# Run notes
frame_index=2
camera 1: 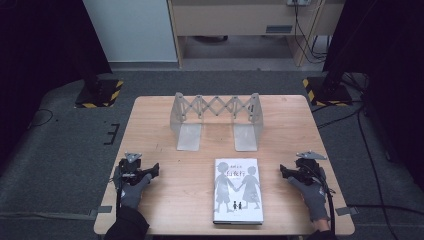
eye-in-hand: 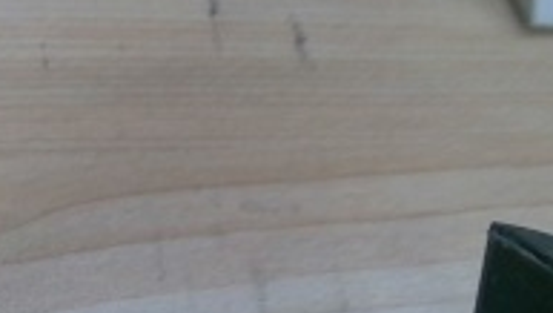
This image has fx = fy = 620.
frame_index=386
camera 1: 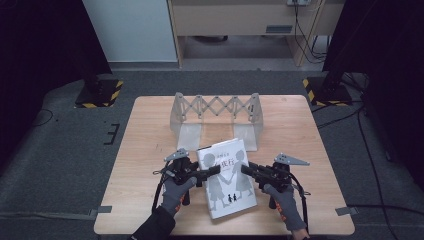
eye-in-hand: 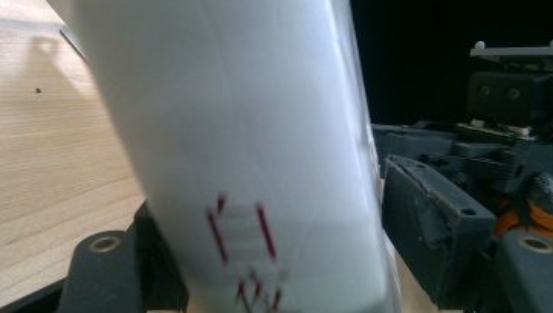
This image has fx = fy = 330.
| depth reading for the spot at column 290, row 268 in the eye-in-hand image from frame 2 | 12 centimetres |
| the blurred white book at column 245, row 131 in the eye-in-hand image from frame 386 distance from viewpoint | 6 centimetres |
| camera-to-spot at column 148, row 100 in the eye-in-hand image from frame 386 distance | 6 centimetres |
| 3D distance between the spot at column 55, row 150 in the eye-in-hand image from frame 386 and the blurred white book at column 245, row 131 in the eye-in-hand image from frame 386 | 18 centimetres |
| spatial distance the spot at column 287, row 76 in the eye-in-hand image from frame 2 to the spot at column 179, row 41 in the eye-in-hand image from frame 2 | 3 centimetres |
